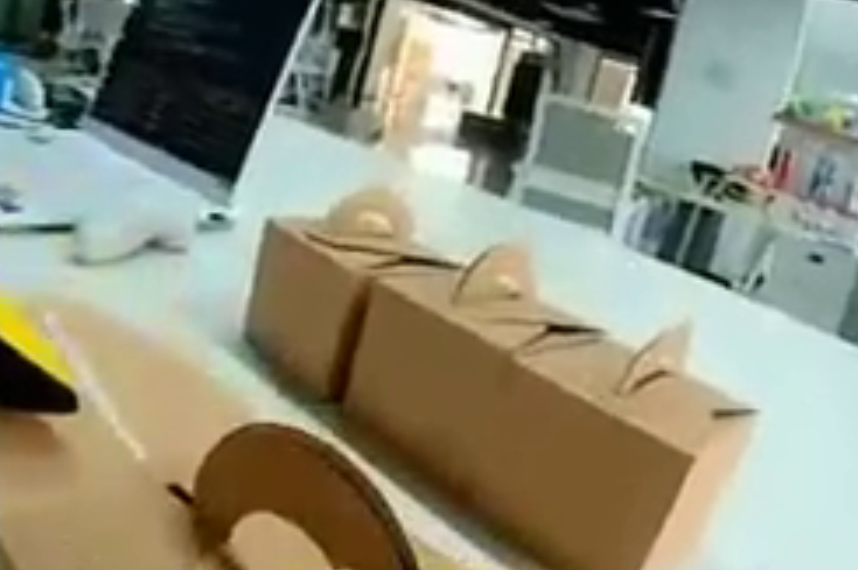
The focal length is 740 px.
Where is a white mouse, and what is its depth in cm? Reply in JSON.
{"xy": [103, 239], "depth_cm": 53.1}
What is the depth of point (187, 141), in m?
0.747
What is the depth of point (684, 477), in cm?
26.7
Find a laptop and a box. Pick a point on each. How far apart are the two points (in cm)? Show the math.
Laptop: at (215, 33), depth ≈ 76.3 cm
Box: at (323, 267), depth ≈ 41.3 cm
Offset in the image plane ≈ 29.1 cm
Depth offset = 76.3 - 41.3 = 35.0 cm
Distance = √(offset in the image plane² + depth offset²) = √(29.1² + 35.0²) = 45.5 cm
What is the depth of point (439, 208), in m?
1.113
